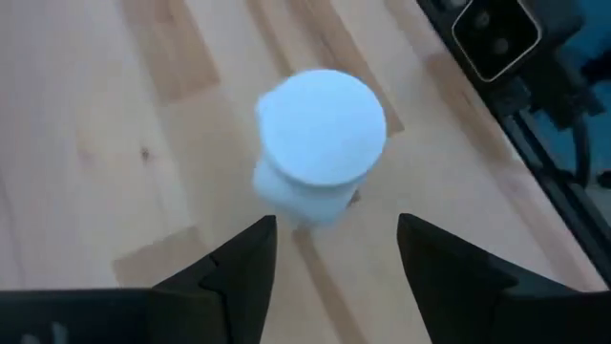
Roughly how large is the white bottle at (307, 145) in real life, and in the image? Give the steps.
Physical span ~ 5.3 cm
Opposite edges: (271, 202), (352, 77)
Span in pixels = sqrt((352 - 271)**2 + (202 - 77)**2) = 149 px
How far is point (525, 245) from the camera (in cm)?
16.7
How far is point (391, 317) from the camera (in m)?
0.16
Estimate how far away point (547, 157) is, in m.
0.18
